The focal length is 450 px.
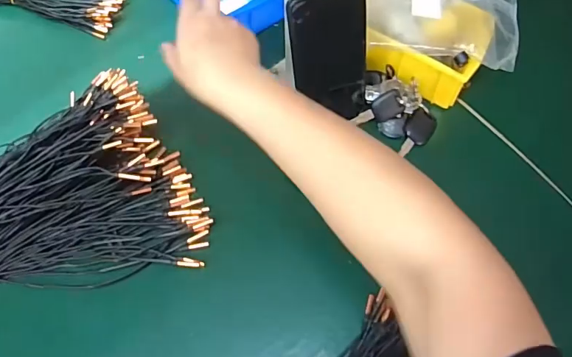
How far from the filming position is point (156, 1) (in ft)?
1.932

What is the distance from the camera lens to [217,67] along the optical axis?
0.353 meters

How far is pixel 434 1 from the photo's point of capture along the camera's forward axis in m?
0.473

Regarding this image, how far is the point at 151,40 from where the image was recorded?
55.8cm

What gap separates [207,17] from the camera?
1.250ft

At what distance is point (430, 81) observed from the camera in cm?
46.8

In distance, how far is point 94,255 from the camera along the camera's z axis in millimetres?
404

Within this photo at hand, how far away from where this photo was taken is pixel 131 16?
1.886ft

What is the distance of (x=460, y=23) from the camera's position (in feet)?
1.667
